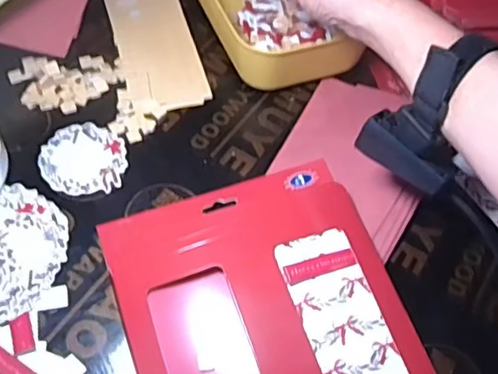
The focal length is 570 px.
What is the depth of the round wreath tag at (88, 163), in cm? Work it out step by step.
Opposite edges: (37, 161), (128, 162)
Real size ≈ 7.6 cm
Apparent size = √((128 − 37)² + (162 − 161)²) = 91 px
Depth = focal length × real size ÷ apparent size = 570 × 7.6 ÷ 91 = 47.6 cm
